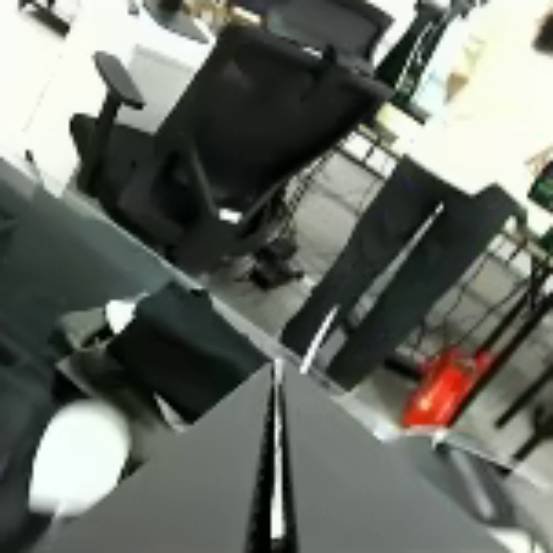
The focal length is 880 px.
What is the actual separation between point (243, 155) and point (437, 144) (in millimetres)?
432

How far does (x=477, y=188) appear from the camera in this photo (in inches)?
74.77

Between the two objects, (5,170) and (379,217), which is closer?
(5,170)

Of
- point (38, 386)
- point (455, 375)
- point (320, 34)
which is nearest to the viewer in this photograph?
point (38, 386)

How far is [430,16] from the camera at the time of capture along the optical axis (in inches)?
91.90

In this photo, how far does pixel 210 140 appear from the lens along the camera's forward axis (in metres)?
1.92

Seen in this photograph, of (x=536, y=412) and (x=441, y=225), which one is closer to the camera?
(x=441, y=225)

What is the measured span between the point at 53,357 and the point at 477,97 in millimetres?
1154

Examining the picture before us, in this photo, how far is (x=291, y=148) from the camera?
201.2 cm

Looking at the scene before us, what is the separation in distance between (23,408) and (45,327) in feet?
0.47

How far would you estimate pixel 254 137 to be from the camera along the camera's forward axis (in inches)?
76.79

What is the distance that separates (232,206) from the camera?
6.901 ft

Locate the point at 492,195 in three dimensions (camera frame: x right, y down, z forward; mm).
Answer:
(474, -177, 1930)

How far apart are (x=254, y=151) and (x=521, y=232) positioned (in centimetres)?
86.6

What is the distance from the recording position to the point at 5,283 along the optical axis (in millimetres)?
1057

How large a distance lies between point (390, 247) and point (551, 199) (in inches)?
36.94

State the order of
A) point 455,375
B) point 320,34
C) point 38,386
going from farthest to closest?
point 455,375
point 320,34
point 38,386

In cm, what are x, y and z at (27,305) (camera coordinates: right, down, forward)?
(-29.6, 3.5, 104.7)

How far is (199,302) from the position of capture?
44.85 inches

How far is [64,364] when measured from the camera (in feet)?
3.27

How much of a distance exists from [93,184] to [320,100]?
0.56 meters

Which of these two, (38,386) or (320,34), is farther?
(320,34)

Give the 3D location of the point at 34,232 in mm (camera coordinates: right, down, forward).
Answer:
(-324, -59, 1179)
